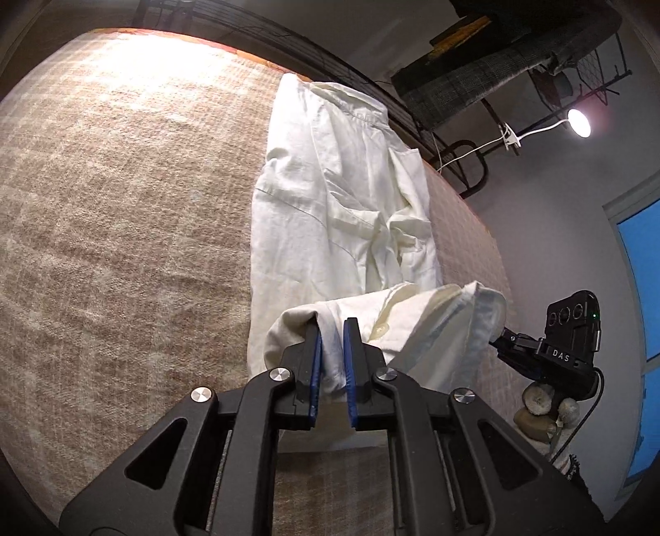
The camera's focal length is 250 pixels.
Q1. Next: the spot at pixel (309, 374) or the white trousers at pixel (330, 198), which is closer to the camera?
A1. the spot at pixel (309, 374)

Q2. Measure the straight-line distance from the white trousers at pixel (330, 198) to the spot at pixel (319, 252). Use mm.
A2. 57 mm

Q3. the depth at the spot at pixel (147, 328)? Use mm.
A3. 120 mm

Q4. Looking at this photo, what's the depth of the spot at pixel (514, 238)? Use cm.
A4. 111.7 cm

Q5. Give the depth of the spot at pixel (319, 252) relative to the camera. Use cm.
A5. 19.4 cm

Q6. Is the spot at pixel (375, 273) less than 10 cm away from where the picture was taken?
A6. no

